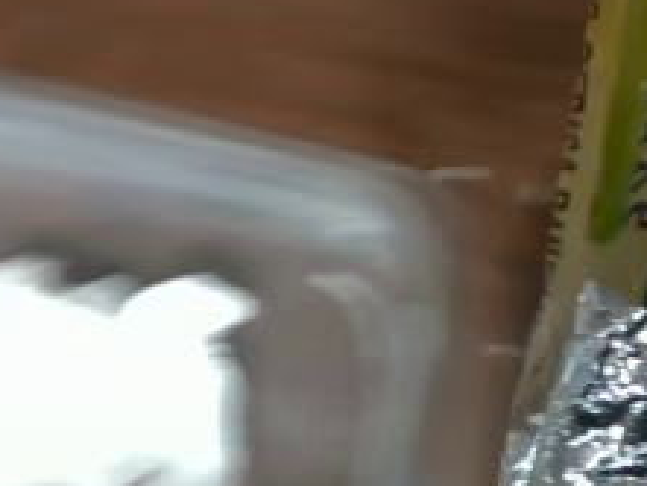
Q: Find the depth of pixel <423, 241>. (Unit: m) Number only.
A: 0.290
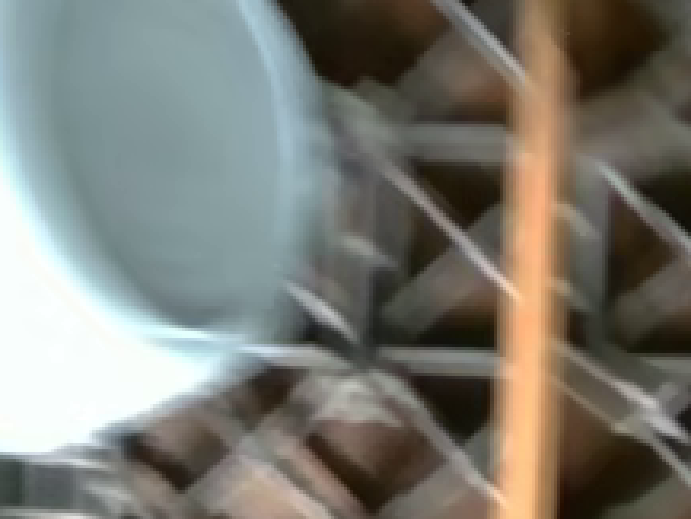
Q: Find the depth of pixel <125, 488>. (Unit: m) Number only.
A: 0.275
